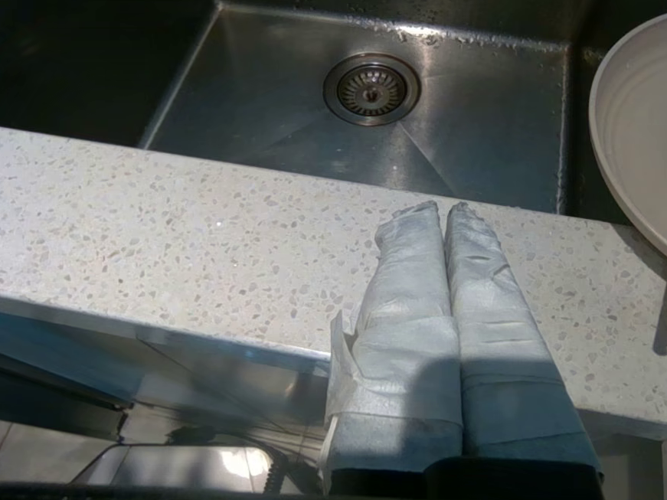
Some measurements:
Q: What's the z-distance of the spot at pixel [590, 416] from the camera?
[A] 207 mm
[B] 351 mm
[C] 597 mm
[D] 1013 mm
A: [A] 207 mm
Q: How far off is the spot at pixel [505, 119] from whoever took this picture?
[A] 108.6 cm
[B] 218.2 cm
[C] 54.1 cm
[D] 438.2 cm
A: [C] 54.1 cm
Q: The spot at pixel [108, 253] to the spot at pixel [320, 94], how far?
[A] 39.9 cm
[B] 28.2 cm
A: [A] 39.9 cm
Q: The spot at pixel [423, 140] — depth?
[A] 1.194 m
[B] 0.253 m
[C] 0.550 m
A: [C] 0.550 m
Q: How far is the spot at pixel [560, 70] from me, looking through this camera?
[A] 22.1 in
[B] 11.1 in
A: [A] 22.1 in
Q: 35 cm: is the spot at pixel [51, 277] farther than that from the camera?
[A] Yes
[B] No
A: [B] No
